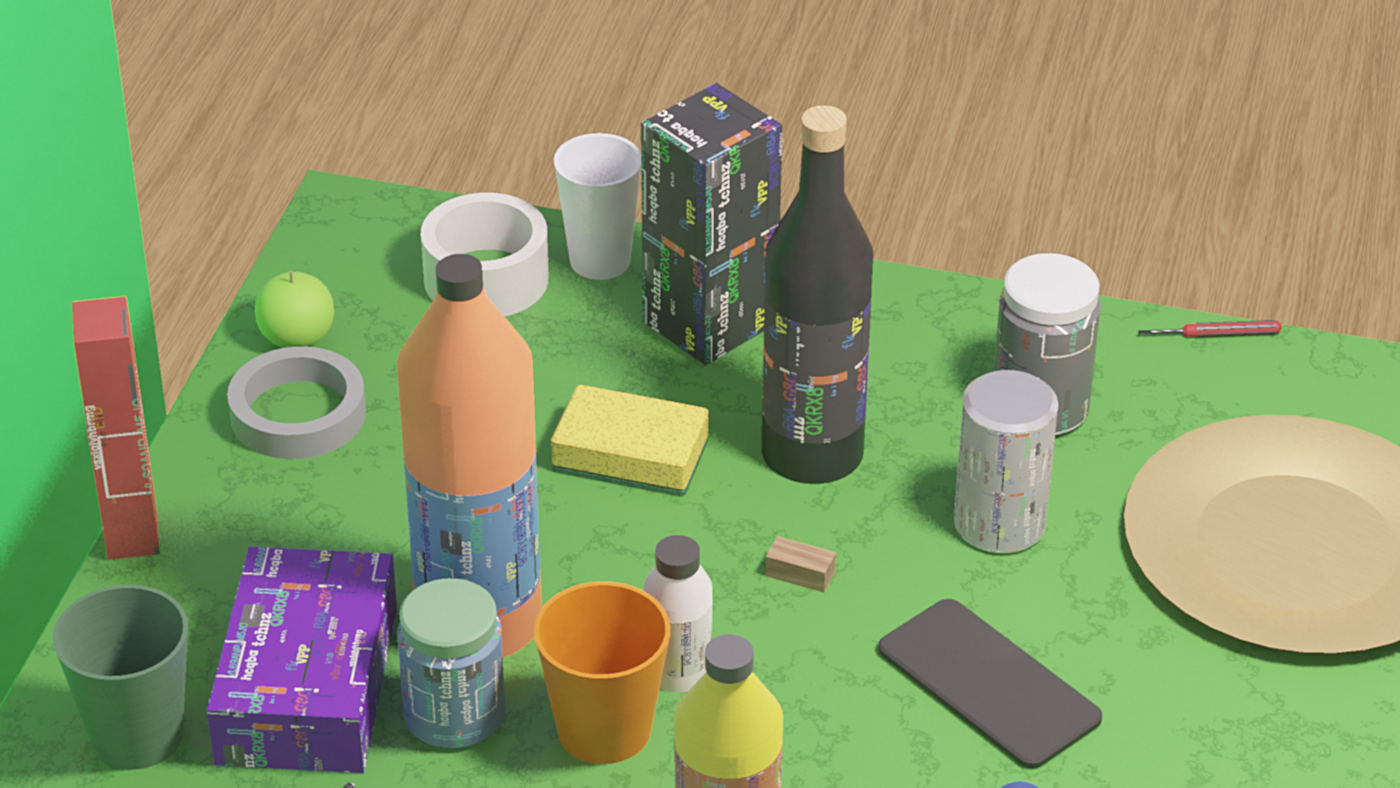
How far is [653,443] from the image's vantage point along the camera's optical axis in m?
2.375

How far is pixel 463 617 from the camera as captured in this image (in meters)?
2.141

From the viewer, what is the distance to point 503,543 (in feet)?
7.175

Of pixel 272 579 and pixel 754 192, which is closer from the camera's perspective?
pixel 272 579

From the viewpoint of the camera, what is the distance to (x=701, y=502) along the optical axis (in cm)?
237.5

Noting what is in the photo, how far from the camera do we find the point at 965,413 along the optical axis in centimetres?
227.5

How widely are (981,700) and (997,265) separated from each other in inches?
76.33

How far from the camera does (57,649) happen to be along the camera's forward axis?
2120mm

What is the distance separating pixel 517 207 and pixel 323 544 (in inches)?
14.15

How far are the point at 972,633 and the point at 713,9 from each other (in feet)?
7.831

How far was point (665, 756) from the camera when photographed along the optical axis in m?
2.185

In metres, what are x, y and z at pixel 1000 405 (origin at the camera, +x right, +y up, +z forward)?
(0.208, -0.008, 2.271)

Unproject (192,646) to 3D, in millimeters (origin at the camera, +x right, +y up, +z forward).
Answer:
(-351, -174, 2262)

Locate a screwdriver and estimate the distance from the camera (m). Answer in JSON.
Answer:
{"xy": [1224, 329], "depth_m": 2.513}

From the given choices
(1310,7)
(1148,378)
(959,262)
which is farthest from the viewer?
(1310,7)

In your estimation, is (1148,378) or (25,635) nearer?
(1148,378)

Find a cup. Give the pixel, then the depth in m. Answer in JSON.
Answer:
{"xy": [599, 202], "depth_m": 2.510}

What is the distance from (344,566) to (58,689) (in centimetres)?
21.1

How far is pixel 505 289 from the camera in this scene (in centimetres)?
251.9
